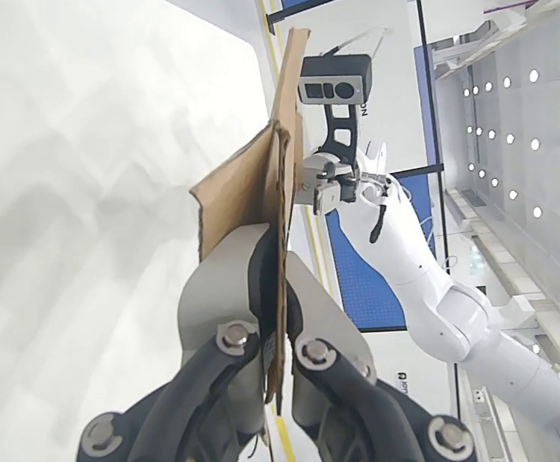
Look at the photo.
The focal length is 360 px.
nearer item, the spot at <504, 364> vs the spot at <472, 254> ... The spot at <504, 364>.
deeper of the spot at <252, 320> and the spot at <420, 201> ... The spot at <420, 201>.
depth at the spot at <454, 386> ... 3146 millimeters.
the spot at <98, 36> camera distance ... 309 millimeters.
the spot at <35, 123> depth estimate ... 242 millimeters.
